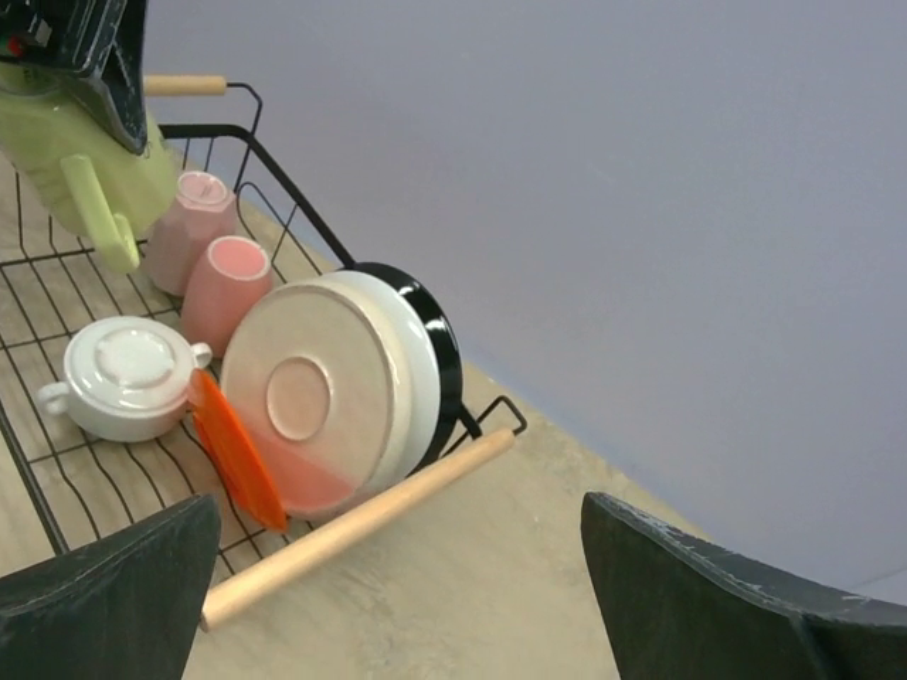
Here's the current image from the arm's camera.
If a radar at the camera scanned the scene, which of the white mug near x=132, y=360 or the wooden handle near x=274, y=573 would give the longer echo delay?
the white mug
If the image were wrongly displayed as its mirror image, which way would one look from the wooden handle to find the white mug near x=132, y=360, left or right?
right
If the yellow-green mug near x=106, y=187 were moved to the other side of the wooden handle, which way would it travel in the picture, right or left?
right
If the gripper pulled the yellow-green mug near x=106, y=187 sideways toward itself, which way would the yellow-green mug near x=106, y=187 slide, left or right, from the camera's view?
right
